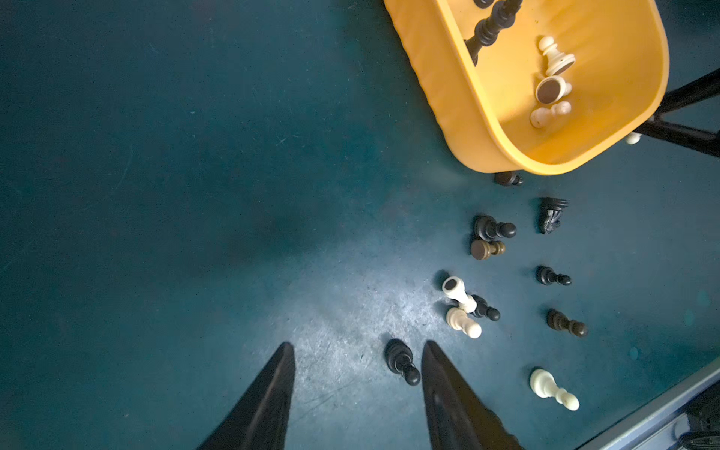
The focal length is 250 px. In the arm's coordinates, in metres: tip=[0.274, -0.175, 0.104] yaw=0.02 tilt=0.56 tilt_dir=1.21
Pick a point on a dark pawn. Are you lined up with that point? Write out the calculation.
Dark pawn: pixel (398, 355)
Spot straight below the gripper: (328, 298)
Gap right in the picture ≈ 0.051 m
Gap up in the picture ≈ -0.041 m
Picture right, in the arm's axes = (cos(yaw), sin(yaw)) = (cos(0.02), sin(0.02)) = (1.000, 0.020)
Picture up, in the arm's axes = (-sin(yaw), cos(yaw)) = (-0.020, 1.000)
Move = gap right × picture right + gap up × picture up = 0.051 × (1.000, 0.020) + (-0.041) × (-0.020, 1.000) = (0.052, -0.040) m
Target = tip + move = (0.274, -0.175) + (0.052, -0.040) = (0.326, -0.215) m
Length of the move = √(0.052² + (-0.040)²) = 0.066 m
Lined up (within 0.02 m)? 0.066 ≥ 0.02, so no
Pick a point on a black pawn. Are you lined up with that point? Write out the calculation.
Black pawn: pixel (548, 277)
Spot straight below the gripper: (328, 298)
Gap right in the picture ≈ 0.192 m
Gap up in the picture ≈ 0.007 m
Picture right, in the arm's axes = (cos(yaw), sin(yaw)) = (cos(0.02), sin(0.02)) = (1.000, 0.020)
Picture up, in the arm's axes = (-sin(yaw), cos(yaw)) = (-0.020, 1.000)
Move = gap right × picture right + gap up × picture up = 0.192 × (1.000, 0.020) + 0.007 × (-0.020, 1.000) = (0.192, 0.011) m
Target = tip + move = (0.274, -0.175) + (0.192, 0.011) = (0.466, -0.164) m
Length of the move = √(0.192² + 0.011²) = 0.192 m
Lined up (within 0.02 m)? 0.192 ≥ 0.02, so no
